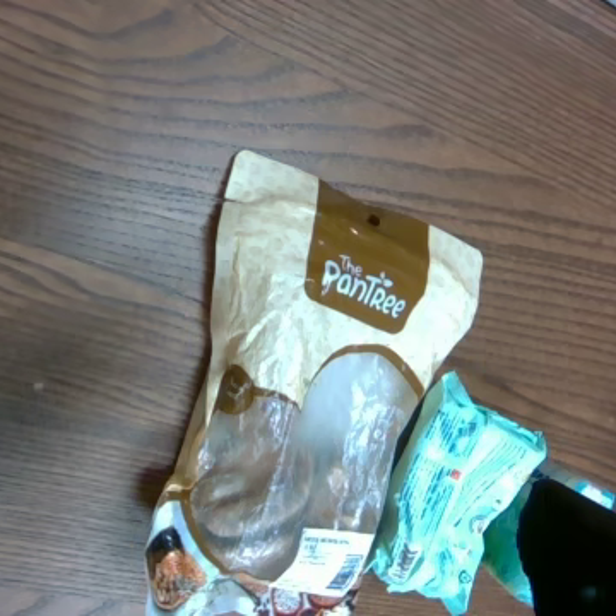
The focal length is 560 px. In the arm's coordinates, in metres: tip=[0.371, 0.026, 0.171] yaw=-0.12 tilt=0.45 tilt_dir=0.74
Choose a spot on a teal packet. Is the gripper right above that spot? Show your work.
Teal packet: pixel (469, 459)
Spot straight below the gripper: (126, 335)
Error right in the picture ≈ 0.175 m
Error up in the picture ≈ -0.068 m
Picture right, in the arm's axes = (cos(yaw), sin(yaw)) = (cos(-0.12), sin(-0.12)) = (0.993, -0.120)
Picture up, in the arm's axes = (-sin(yaw), cos(yaw)) = (0.120, 0.993)
Move = error right × picture right + error up × picture up = 0.175 × (0.993, -0.120) + (-0.068) × (0.120, 0.993) = (0.166, -0.089) m
Goal = tip + move = (0.371, 0.026) + (0.166, -0.089) = (0.537, -0.063) m
Length of the move = √(0.166² + (-0.089)²) = 0.188 m
Lined up (within 0.02 m)? 0.188 ≥ 0.02, so no
